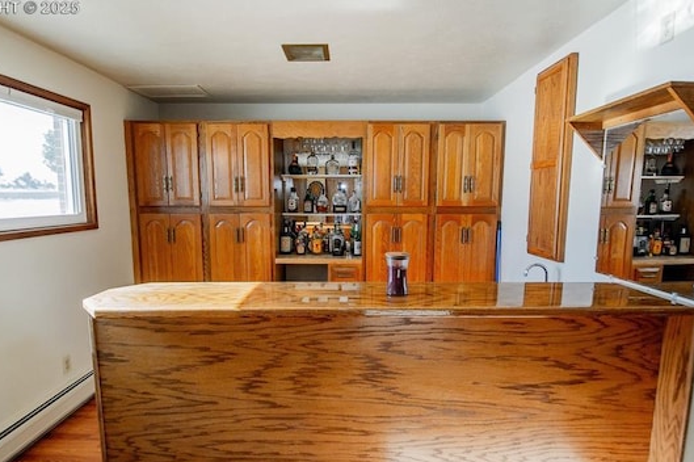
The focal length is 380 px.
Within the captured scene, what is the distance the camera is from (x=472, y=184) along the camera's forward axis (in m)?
3.57

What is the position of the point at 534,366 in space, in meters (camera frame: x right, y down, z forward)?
(0.74, 0.54, 1.50)

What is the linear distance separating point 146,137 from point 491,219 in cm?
325

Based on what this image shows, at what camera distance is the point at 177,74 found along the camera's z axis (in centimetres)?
300

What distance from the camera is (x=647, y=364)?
1.53 metres

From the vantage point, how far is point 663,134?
5.32 feet

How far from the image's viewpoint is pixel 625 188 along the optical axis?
1829 millimetres

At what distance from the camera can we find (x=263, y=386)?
1.49 meters

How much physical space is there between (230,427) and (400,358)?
748 millimetres

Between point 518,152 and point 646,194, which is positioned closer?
point 646,194

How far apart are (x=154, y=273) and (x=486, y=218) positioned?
316cm

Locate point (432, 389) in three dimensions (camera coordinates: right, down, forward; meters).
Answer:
(0.34, 0.63, 1.50)

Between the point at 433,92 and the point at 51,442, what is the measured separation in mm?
3840

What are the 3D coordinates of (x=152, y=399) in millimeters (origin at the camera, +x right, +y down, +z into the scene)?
(-785, 683, 1495)

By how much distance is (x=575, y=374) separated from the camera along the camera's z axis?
152 cm

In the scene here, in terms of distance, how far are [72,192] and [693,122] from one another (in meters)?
3.53

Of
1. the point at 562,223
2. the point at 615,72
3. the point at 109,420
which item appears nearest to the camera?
the point at 109,420

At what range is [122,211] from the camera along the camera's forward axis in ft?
10.9

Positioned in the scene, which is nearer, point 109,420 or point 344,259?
point 109,420

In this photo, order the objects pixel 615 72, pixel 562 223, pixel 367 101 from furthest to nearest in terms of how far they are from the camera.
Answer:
pixel 367 101
pixel 562 223
pixel 615 72

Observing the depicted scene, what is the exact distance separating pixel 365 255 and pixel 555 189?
1736mm

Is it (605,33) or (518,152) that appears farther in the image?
(518,152)

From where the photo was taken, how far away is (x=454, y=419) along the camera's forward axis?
1526mm
